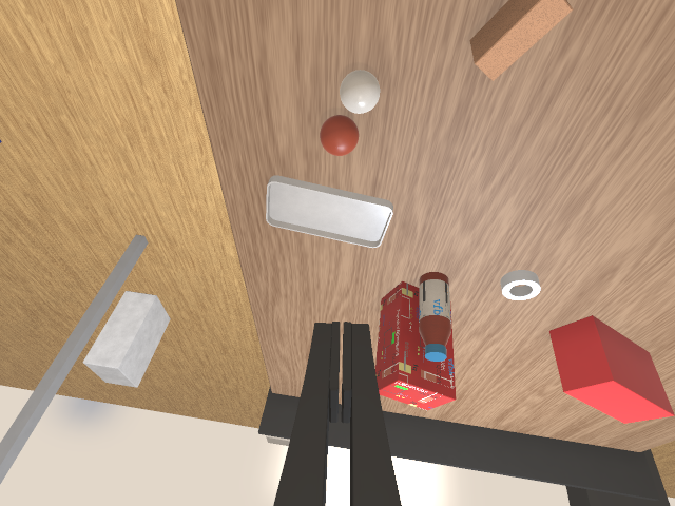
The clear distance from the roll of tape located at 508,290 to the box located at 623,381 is 0.130 meters.
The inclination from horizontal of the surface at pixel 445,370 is 90 deg.
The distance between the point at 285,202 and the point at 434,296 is 0.260 meters.
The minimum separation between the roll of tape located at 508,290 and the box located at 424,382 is 0.090 meters.
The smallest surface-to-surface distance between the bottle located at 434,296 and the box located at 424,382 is 0.007 meters.
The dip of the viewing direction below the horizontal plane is 39 deg.
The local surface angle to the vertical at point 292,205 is 90 deg.
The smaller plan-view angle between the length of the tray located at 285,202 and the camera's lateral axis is 10 deg.
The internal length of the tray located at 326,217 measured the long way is 0.165 meters.
